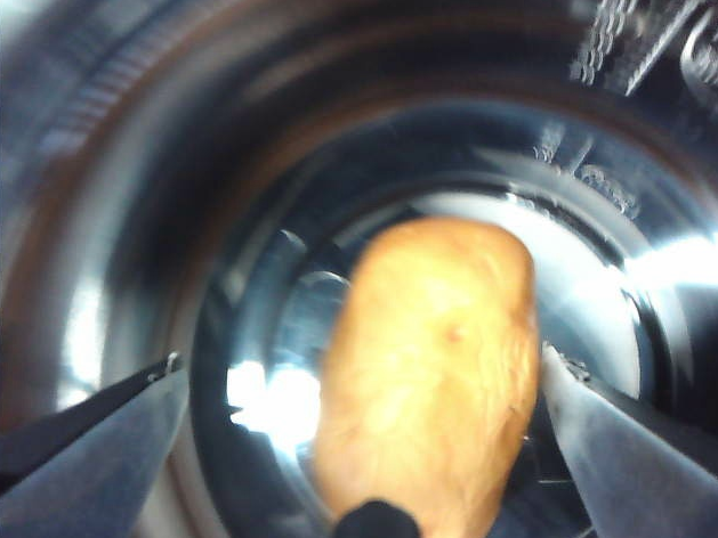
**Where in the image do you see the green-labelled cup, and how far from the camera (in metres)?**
This image doesn't seem to have a green-labelled cup in it.

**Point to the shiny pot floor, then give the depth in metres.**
(132,169), 0.144 m

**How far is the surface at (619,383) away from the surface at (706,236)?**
Best guess: 0.055 m.

